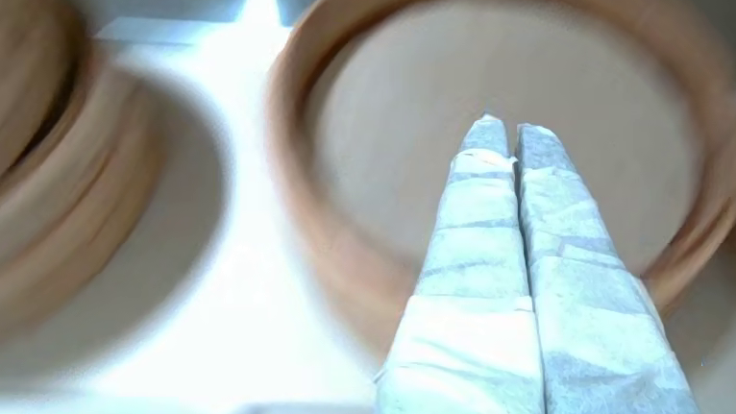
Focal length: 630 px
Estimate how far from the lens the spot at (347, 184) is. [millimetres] Depth: 338mm.
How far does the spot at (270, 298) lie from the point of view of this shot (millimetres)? I'd estimate 407mm.
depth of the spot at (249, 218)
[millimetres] 439mm from the camera.
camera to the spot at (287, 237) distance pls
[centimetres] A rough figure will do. I'd say 43cm.
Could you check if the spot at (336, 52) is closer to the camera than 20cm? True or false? False.
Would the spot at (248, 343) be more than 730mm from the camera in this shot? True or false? False.
